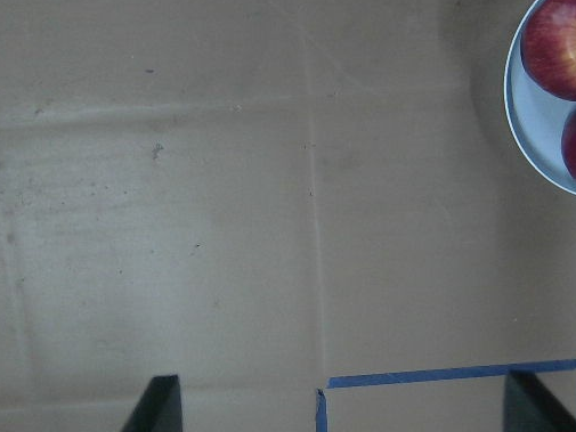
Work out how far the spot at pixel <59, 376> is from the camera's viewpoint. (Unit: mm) 453 millimetres
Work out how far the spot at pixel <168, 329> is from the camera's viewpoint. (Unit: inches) 17.6 inches
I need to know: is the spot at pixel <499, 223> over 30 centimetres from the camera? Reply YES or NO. YES
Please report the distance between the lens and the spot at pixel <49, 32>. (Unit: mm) 398 millimetres
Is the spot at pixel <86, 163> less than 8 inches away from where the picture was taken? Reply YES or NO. NO
